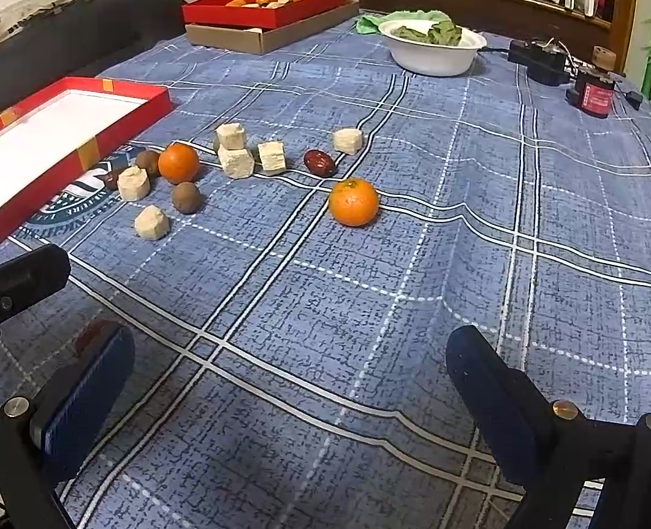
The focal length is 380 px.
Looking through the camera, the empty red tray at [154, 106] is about 36.7 centimeters away.
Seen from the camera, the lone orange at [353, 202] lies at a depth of 23.6 centimeters.
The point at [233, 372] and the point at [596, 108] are 50.6 centimeters apart.
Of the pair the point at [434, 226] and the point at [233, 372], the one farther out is the point at [434, 226].
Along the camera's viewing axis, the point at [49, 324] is 18.9 centimeters out.
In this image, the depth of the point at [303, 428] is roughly 15.9 centimeters.
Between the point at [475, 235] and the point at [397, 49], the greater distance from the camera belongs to the point at [397, 49].
